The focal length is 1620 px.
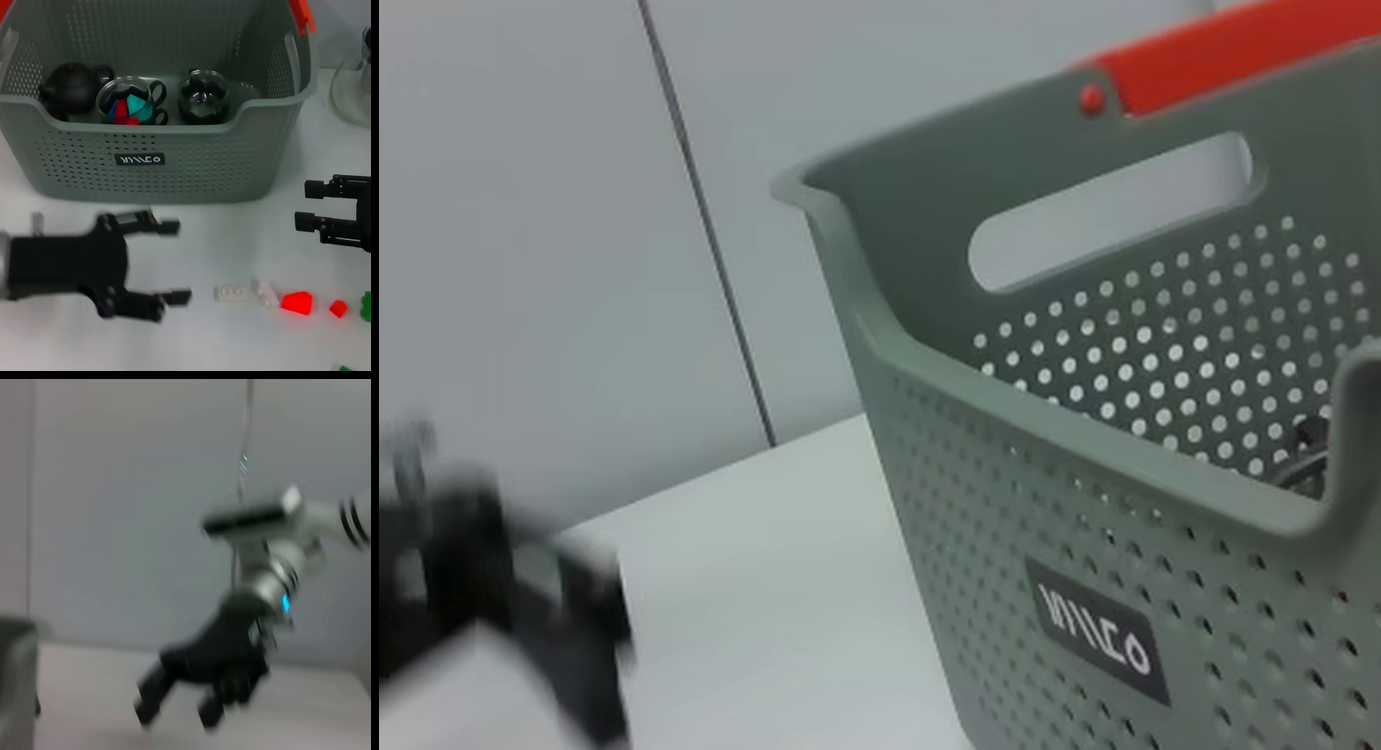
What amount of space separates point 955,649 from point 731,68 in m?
0.43

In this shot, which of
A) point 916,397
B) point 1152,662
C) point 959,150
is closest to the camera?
point 1152,662

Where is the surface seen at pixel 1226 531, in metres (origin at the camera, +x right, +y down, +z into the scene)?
(0.063, 0.028, 0.296)

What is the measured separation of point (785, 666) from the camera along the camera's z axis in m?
0.63

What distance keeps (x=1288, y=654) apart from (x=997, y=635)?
0.15 meters

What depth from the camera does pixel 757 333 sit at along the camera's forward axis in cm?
87.1

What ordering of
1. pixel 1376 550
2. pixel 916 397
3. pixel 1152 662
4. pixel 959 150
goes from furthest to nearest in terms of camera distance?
pixel 959 150
pixel 916 397
pixel 1152 662
pixel 1376 550

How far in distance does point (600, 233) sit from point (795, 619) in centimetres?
26.1

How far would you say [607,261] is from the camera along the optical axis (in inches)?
32.90

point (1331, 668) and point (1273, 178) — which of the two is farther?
point (1273, 178)

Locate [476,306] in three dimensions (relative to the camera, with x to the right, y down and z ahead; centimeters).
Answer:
(-20.5, -3.5, 82.2)

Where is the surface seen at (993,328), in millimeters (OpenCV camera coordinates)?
(38, -16, 545)

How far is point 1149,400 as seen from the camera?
1.888ft

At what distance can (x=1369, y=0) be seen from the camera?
56.3 cm

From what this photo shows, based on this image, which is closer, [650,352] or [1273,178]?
[1273,178]

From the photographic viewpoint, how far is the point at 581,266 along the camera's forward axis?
32.75 inches

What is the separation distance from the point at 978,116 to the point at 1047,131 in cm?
2.7

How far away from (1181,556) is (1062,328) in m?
0.24

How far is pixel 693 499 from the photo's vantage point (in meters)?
0.83

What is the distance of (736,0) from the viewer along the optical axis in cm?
82.1

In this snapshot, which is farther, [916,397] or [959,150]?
[959,150]

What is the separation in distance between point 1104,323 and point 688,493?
0.34 meters

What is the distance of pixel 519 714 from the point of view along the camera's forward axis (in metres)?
0.65
